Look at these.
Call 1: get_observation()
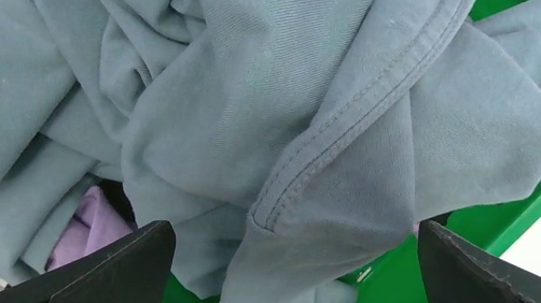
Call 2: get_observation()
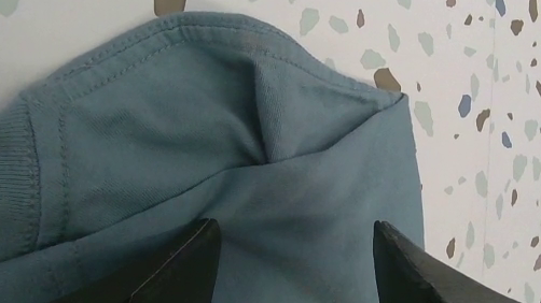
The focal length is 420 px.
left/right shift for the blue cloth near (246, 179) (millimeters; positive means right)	-18
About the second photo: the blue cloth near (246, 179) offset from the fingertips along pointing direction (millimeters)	17
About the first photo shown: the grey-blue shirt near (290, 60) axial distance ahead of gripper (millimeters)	19
